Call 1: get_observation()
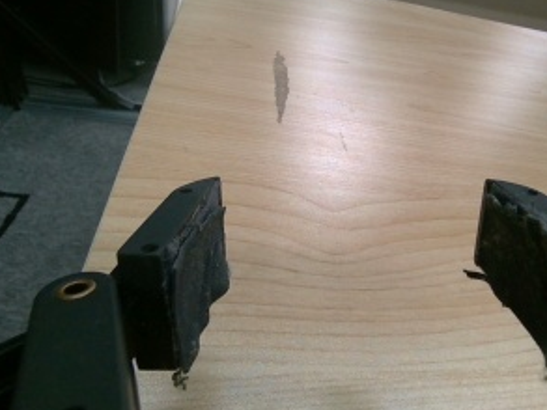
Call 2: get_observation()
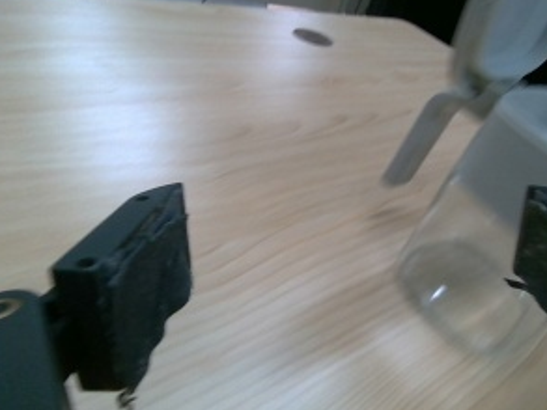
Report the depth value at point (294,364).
6.5 inches.
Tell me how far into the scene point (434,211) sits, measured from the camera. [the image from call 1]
7.4 inches.
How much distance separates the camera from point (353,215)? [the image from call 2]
9.5 inches.
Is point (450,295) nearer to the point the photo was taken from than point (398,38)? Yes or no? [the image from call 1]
Yes.
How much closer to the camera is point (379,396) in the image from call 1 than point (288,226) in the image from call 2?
4.0 inches.
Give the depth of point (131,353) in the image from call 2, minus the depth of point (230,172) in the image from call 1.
-4.4 inches.
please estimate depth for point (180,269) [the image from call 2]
3.6 inches.
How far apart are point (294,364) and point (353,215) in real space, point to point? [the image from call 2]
4.2 inches.
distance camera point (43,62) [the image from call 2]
11.5 inches.
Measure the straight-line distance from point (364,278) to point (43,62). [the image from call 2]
10.2 inches.
